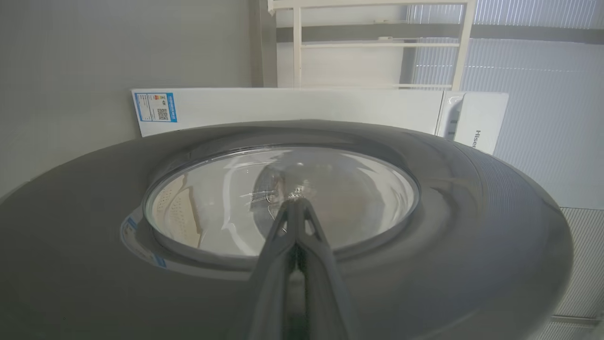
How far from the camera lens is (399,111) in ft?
1.368

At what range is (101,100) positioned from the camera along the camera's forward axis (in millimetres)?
465

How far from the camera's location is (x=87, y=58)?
1.404 feet

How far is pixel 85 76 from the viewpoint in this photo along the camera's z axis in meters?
0.428

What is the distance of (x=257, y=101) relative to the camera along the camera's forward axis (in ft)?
1.572

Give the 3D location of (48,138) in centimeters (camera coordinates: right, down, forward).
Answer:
(-44.8, -4.8, 38.0)

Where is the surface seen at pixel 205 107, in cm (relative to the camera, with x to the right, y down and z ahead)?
(-21.7, -13.0, 51.1)

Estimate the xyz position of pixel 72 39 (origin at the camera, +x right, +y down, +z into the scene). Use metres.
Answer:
(-0.430, -0.236, 0.399)

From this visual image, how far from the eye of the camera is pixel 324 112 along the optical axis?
1.484ft

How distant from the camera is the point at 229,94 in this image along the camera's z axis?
1.604 feet

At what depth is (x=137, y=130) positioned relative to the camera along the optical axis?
0.547m

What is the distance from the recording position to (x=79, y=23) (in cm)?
40.7
